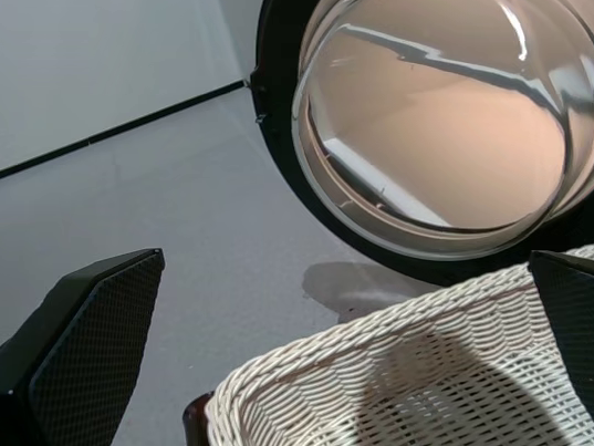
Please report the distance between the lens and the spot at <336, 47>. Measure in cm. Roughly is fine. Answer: approx. 39 cm
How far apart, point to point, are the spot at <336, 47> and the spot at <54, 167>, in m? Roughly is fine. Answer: approx. 1.56 m
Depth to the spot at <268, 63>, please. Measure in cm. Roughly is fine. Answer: approx. 45 cm
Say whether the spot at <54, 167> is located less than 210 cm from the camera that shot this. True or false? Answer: true
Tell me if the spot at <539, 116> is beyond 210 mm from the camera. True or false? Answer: true
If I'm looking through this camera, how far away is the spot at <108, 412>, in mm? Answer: approx. 83 mm
